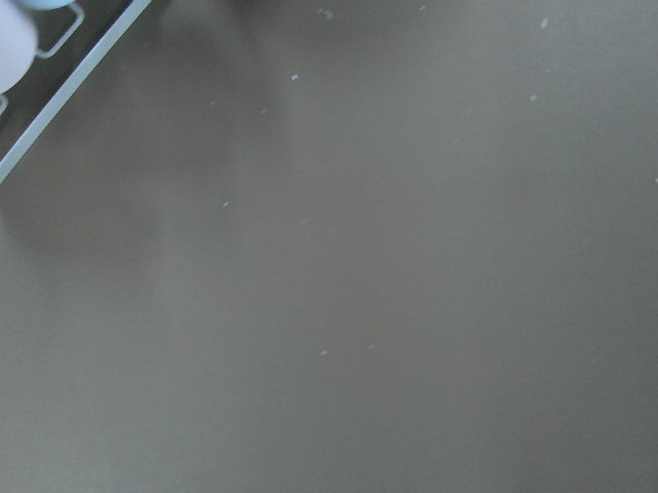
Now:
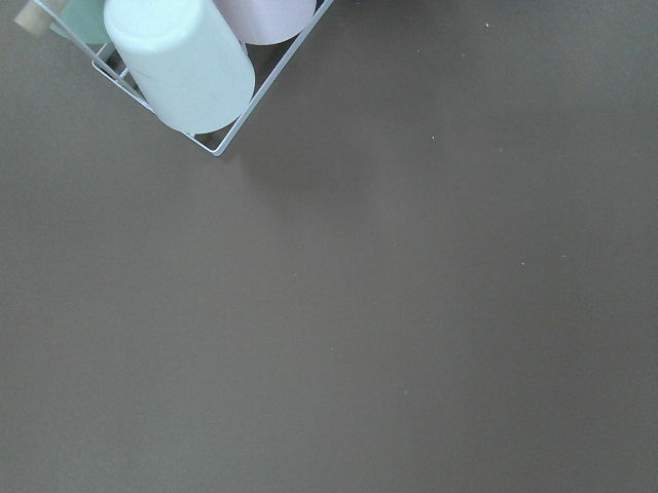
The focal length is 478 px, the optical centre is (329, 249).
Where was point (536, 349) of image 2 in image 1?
[333, 452]
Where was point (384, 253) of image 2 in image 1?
[163, 335]
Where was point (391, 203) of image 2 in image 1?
[174, 278]
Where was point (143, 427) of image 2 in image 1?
out of view
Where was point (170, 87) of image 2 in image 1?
out of view
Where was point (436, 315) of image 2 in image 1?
[220, 409]
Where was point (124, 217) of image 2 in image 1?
out of view
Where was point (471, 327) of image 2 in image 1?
[260, 423]
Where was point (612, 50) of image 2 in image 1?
[438, 112]
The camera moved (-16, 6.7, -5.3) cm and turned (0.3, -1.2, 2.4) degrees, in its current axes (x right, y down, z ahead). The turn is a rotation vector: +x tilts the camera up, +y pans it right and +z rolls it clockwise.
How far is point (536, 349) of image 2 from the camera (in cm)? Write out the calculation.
Match in image 1: (333, 452)
Lens distortion: small
With the camera's turn undone = (333, 452) rotated by (-0.3, 1.2, -2.4) degrees = (352, 455)
Shift in x = 352 - 536 = -184 px
Pixels from centre = 352 - 329 = 23 px
Depth = (focal length * move right - pixels from centre * move ahead) / shift = (478 * (-16) - 23 * (-5.3)) / (-184) = (-7648 - (-121.9)) / (-184) = -7526.1 / (-184) = 40.9 cm
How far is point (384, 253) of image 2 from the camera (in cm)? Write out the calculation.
Match in image 1: (163, 335)
Lens distortion: small
With the camera's turn undone = (163, 335) rotated by (-0.3, 1.2, -2.4) degrees = (178, 344)
Shift in x = 178 - 384 = -206 px
Pixels from centre = 178 - 329 = -151 px
Depth = (focal length * move right - pixels from centre * move ahead) / shift = (478 * (-16) - (-151) * (-5.3)) / (-206) = (-7648 - 800.3) / (-206) = -8448.3 / (-206) = 41.0 cm
